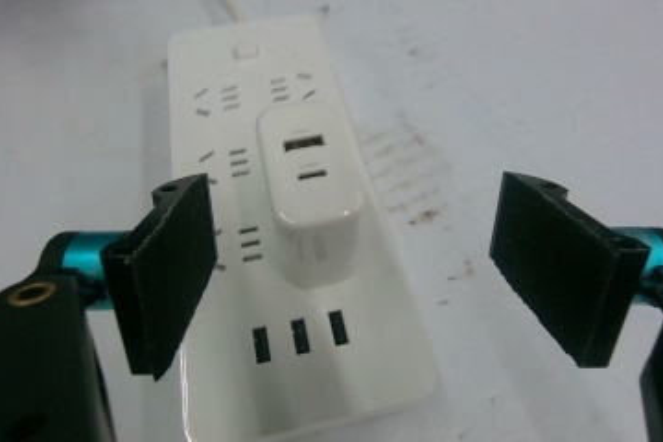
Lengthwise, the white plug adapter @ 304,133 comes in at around 0.06 metres.
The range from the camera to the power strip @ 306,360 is 0.14 metres.
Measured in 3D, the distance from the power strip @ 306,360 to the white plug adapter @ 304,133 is 0.08 metres.
